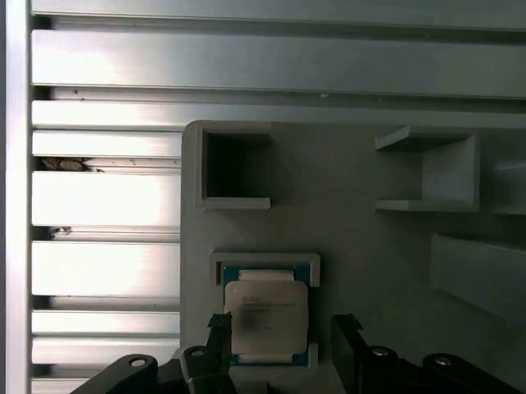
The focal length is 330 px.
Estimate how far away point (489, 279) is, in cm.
14.1
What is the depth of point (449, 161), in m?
0.158
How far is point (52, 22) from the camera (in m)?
0.184
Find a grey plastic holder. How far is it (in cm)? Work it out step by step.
Pixel: (449, 151)
Endpoints: (427, 128), (427, 211)
Span in pixels = 211 − 128 = 83 px
Physical span ≈ 3.7 cm
Depth = focal length × physical span ÷ span in pixels = 330 × 3.7 ÷ 83 = 14.7 cm
